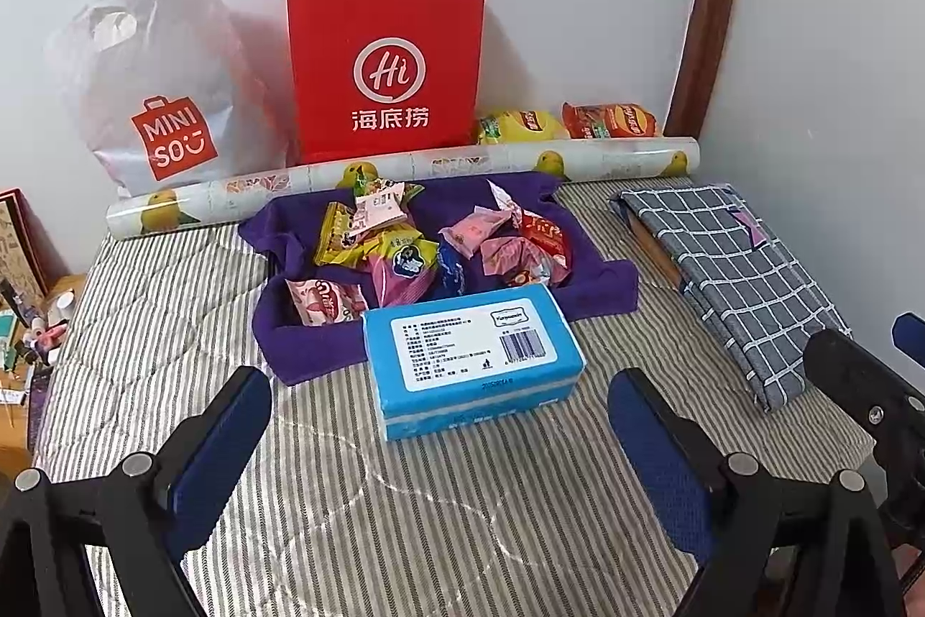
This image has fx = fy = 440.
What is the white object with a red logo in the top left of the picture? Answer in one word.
Bag

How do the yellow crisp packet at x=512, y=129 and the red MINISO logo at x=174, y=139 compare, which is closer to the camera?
the red MINISO logo

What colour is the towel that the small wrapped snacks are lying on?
Purple

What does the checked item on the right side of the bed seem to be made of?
Woven fabric

